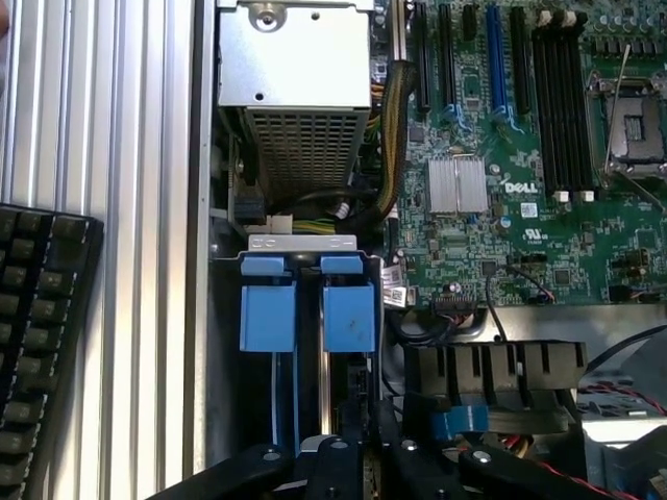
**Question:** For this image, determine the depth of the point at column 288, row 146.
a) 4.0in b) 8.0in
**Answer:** b

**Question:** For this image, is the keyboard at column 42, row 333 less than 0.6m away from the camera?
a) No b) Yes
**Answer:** b

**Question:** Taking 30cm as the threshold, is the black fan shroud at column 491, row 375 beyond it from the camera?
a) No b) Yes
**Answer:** a

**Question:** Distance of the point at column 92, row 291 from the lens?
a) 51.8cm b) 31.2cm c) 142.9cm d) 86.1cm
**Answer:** b

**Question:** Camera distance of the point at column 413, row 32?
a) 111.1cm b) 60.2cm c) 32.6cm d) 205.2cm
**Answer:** c

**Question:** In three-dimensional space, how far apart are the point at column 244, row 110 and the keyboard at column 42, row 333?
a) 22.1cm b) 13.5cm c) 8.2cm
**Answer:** a

